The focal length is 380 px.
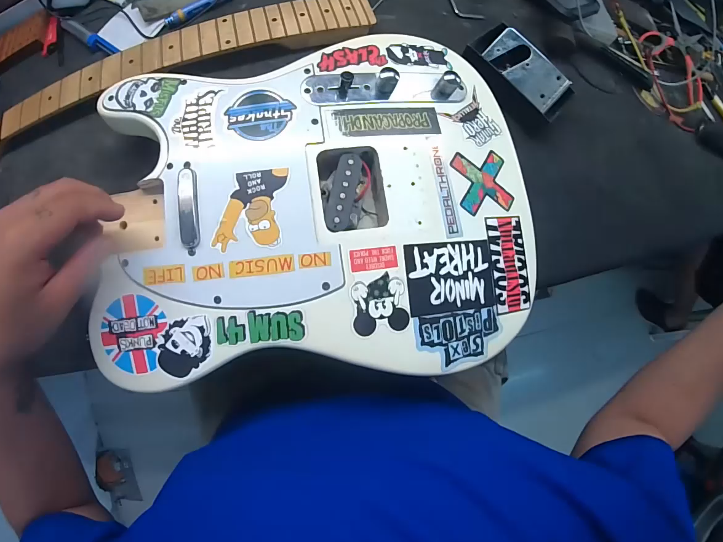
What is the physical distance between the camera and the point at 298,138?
0.947ft

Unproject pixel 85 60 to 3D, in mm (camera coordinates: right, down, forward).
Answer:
(-364, -279, 342)

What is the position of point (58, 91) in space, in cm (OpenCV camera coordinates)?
(-34.9, -20.7, 29.4)

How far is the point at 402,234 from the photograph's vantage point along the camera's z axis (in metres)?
0.300

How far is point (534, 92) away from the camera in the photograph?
1.204 ft

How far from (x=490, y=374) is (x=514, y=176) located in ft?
1.134

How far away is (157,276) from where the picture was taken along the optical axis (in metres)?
0.255

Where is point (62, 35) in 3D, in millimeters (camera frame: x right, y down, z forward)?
(-411, -326, 320)

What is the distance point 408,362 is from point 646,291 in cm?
142.9

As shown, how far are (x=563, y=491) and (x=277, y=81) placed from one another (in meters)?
0.385

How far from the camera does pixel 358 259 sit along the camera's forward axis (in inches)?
11.45

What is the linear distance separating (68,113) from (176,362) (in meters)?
0.316

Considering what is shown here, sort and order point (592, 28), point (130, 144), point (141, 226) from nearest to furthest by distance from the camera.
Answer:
point (141, 226), point (130, 144), point (592, 28)

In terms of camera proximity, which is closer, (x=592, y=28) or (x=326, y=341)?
(x=326, y=341)

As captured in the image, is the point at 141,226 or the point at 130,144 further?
the point at 130,144

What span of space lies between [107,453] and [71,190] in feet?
4.066

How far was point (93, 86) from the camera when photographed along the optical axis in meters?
0.300

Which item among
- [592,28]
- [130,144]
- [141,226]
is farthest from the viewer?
[592,28]

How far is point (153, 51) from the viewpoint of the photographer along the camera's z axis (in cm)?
31.1

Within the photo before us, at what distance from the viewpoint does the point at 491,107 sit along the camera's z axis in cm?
33.3

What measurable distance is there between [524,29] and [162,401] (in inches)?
48.83

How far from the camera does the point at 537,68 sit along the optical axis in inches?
14.03
